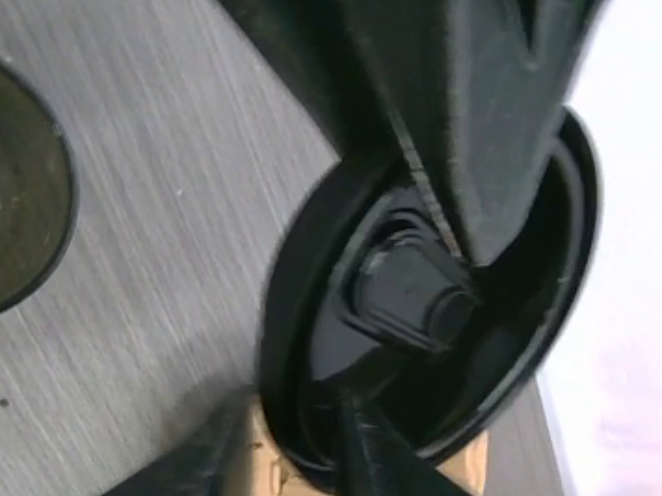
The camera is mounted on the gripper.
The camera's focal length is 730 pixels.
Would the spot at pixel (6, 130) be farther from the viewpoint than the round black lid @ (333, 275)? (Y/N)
Y
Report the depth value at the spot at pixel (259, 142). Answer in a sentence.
I'd say 42.5 cm.
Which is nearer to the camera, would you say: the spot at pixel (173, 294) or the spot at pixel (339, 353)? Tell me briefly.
Going with the spot at pixel (339, 353).
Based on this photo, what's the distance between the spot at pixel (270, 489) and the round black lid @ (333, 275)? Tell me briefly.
Estimated: 30.0 cm.
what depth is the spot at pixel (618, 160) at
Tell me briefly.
Approximately 54.9 cm.
